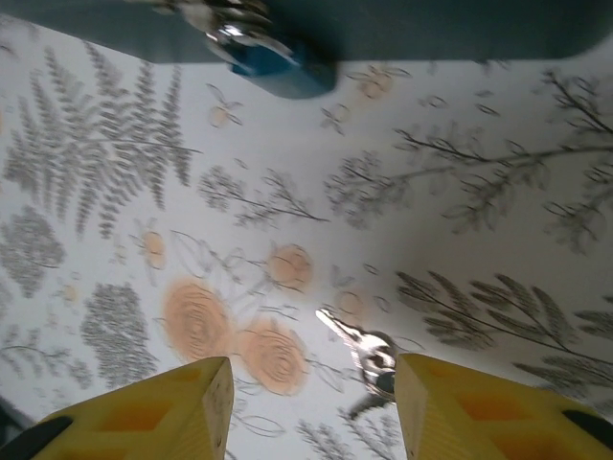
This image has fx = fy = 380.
Measured in 3D, the distance from the small silvery metal key at <369, 350> to the point at <588, 423> is 73 mm.
Of the two, the point at <30, 425> and the dark teal rectangular box at <431, 29>, the farther is the point at <30, 425>.
Looking through the camera, the small padlock at <278, 67> is about 105 mm away.
Looking through the camera, the small silvery metal key at <369, 350> is about 128 mm away.
In camera coordinates, the point at <588, 423> has a depth of 60 mm.
Of the point at <280, 141> and the point at <194, 425>, the lower depth value goes to the point at <194, 425>.
In this image, the depth of the point at <405, 381> is roughly 85 mm.
The point at <266, 403> appears at a camera distance of 151 mm.
